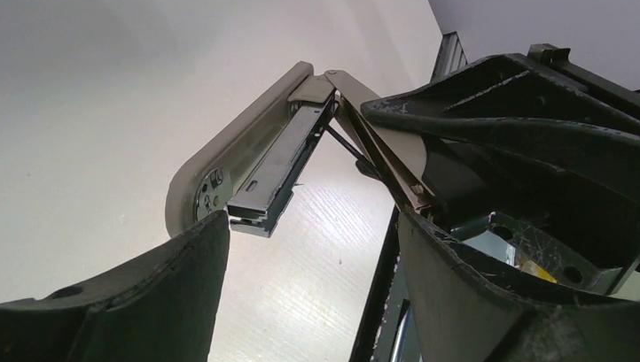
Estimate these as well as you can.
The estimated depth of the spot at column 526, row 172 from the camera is 183 mm.
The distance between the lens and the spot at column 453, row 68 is 736 mm.
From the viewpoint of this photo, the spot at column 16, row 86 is 198 mm away.
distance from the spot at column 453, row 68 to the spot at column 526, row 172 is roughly 613 mm
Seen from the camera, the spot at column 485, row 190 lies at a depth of 160 mm.
